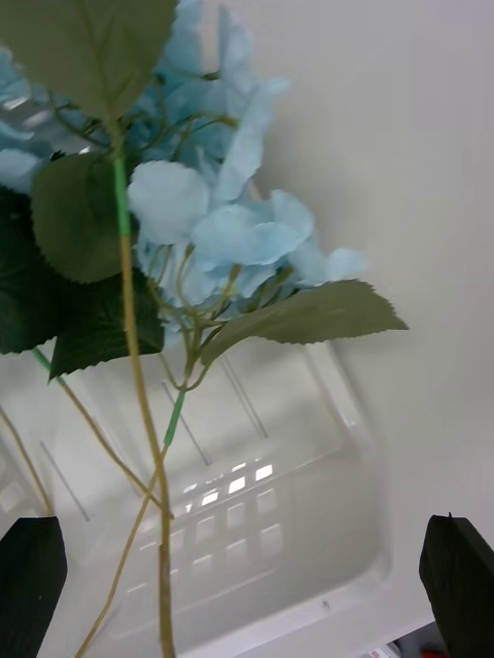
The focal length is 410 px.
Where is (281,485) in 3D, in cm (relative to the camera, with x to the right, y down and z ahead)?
(2.7, 11.6, 29.8)

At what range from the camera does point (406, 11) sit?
0.271 m

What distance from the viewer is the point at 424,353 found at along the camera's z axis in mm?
306

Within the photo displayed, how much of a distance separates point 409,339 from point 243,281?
0.168 meters

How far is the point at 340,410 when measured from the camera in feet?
0.901

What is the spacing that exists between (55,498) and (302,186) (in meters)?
0.306

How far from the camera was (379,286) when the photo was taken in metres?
0.299

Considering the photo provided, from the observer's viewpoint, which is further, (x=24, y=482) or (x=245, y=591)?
(x=24, y=482)

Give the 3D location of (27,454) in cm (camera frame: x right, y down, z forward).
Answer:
(-16.9, 9.8, 31.1)

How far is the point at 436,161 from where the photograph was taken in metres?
0.285

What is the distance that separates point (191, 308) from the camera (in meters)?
0.209

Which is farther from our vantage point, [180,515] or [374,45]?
[180,515]

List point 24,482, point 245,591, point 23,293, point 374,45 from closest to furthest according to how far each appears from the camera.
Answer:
point 23,293 < point 245,591 < point 374,45 < point 24,482

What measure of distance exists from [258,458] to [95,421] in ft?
0.421

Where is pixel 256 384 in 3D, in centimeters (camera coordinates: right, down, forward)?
(0.9, 4.1, 30.1)

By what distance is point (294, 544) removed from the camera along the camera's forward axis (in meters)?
0.244

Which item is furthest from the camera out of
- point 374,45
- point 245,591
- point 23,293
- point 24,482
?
point 24,482

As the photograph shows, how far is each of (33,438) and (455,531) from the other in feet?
1.007

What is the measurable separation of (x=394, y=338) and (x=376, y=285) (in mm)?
43

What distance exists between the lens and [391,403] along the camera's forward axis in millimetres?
312

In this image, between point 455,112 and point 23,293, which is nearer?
point 23,293

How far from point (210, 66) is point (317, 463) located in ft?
0.969

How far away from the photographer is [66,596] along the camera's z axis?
292 millimetres
